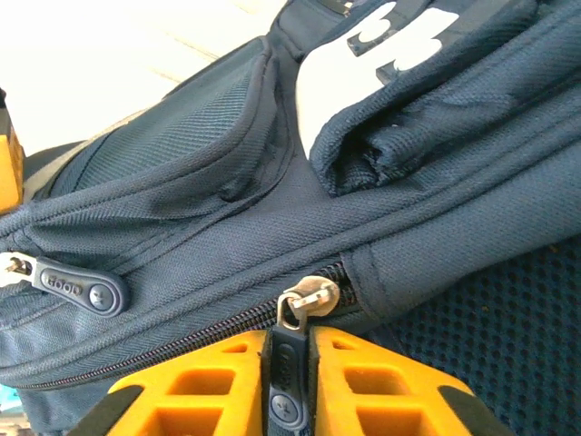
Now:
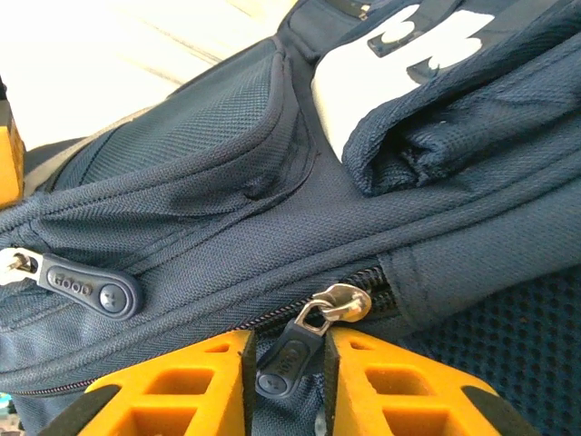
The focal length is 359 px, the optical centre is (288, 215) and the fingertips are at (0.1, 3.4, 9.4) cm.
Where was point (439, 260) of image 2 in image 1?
[395, 254]
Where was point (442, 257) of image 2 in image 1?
[398, 252]
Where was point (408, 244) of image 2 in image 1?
[367, 242]
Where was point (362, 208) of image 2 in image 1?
[325, 209]
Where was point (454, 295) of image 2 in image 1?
[410, 288]
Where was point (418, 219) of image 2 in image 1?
[375, 218]
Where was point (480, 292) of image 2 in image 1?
[434, 284]
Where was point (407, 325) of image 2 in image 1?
[370, 319]
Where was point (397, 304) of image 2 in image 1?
[358, 298]
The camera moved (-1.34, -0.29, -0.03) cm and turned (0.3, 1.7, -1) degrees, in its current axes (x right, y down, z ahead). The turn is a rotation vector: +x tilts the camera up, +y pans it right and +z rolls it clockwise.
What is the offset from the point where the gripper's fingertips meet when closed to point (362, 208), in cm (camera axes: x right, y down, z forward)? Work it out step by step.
In image 1: (325, 209)
Lens distortion: small
With the camera's turn undone = (325, 209) rotated by (-0.3, -1.7, 1) degrees = (314, 211)
Parallax in x = 314 - 362 = -48 px
Pixels from centre = 314 - 288 = 26 px
Depth = (focal length * move right - pixels from centre * move ahead) / parallax = (359 * (-1.34) - 26 * (-0.03)) / (-48) = (-481.06 - (-0.78)) / (-48) = -480.28 / (-48) = 10.0 cm
Right of the camera = (x - centre x) * depth / focal length = (362 - 288) * 10.0 / 359 = 2.1 cm
Down from the camera = (y - centre y) * depth / focal length = (208 - 215) * 10.0 / 359 = -0.2 cm
Offset = (right, down, depth) - fingertips = (2.1, -0.2, 10.0) - (0.1, 3.4, 9.4) = (2.0, -3.6, 0.6) cm
Between the fingers? no
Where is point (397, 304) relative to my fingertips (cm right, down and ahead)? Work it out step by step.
In image 1: (358, 298)
Lens distortion: small
With the camera's turn undone = (358, 298) rotated by (-0.3, -1.7, 1) degrees = (346, 301)
Parallax in x = 346 - 397 = -51 px
Pixels from centre = 346 - 288 = 58 px
Depth = (focal length * move right - pixels from centre * move ahead) / parallax = (359 * (-1.34) - 58 * (-0.03)) / (-51) = (-481.06 - (-1.74)) / (-51) = -479.32 / (-51) = 9.4 cm
Right of the camera = (x - centre x) * depth / focal length = (397 - 288) * 9.4 / 359 = 2.9 cm
Down from the camera = (y - centre y) * depth / focal length = (304 - 215) * 9.4 / 359 = 2.3 cm
Offset = (right, down, depth) - fingertips = (2.9, 2.3, 9.4) - (0.1, 3.4, 9.4) = (2.8, -1.1, 0.0) cm
Between the fingers? maybe
